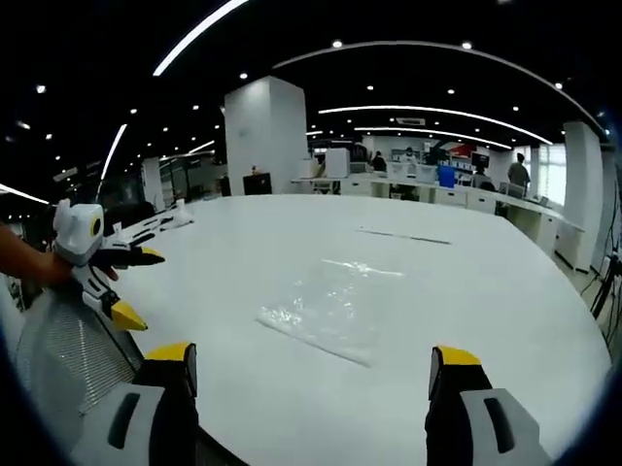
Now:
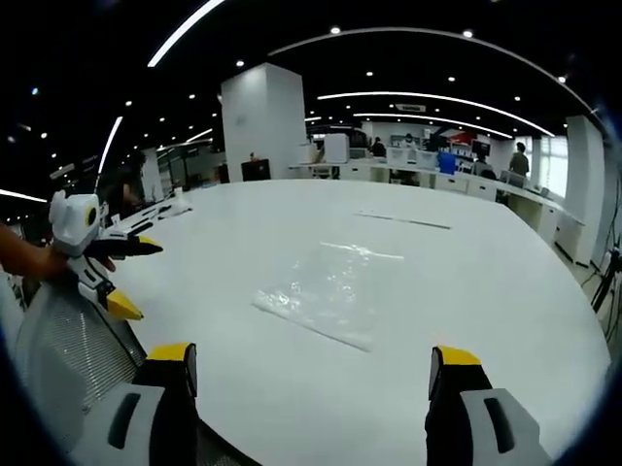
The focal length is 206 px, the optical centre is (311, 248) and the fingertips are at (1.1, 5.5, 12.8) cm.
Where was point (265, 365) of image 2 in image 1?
[267, 378]
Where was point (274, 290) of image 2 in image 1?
[276, 306]
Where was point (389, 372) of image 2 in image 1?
[388, 386]
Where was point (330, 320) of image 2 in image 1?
[332, 337]
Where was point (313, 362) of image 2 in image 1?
[314, 377]
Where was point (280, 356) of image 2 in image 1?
[282, 370]
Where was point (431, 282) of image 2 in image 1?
[431, 297]
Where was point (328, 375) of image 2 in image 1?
[328, 389]
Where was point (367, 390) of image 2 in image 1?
[367, 404]
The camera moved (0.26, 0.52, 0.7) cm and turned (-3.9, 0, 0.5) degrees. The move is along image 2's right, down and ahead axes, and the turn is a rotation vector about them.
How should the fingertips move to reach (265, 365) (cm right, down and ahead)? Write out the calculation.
Match in image 1: (267, 378)
Lens distortion: too large to triangulate
Depth by eye ≈ 18.3 cm
Right of the camera ≈ -4.7 cm
Down from the camera ≈ 12.1 cm
Offset = (right, down, depth) - fingertips = (-4.7, 12.1, 18.3) - (1.1, 5.5, 12.8) = (-5.8, 6.6, 5.5) cm
Between the fingers? no
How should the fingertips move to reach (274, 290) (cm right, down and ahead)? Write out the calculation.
Match in image 1: (276, 306)
Lens distortion: small
With the camera's turn undone = (276, 306) rotated by (3.9, 0, -0.5) degrees = (277, 291)
Parallax in x = 277 - 274 = 3 px, too small to triangulate
Depth by eye ≈ 29.7 cm
Right of the camera ≈ -5.5 cm
Down from the camera ≈ 6.3 cm
Offset = (right, down, depth) - fingertips = (-5.5, 6.3, 29.7) - (1.1, 5.5, 12.8) = (-6.6, 0.8, 16.9) cm
Between the fingers? no
